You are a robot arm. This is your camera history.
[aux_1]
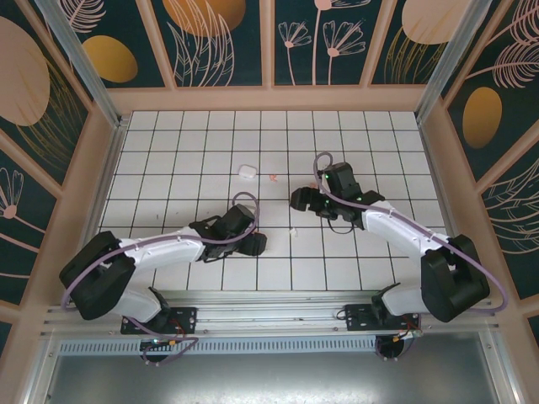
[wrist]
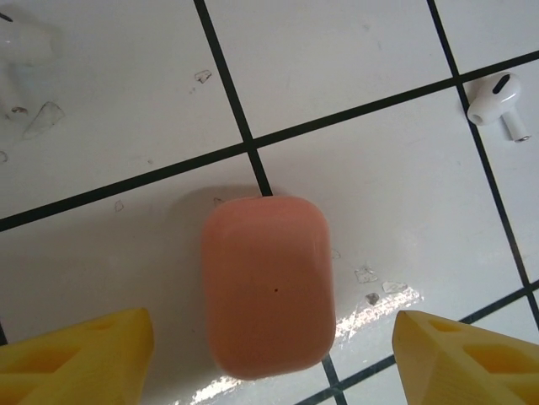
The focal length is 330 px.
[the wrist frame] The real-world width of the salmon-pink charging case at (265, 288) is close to 4.2 cm.
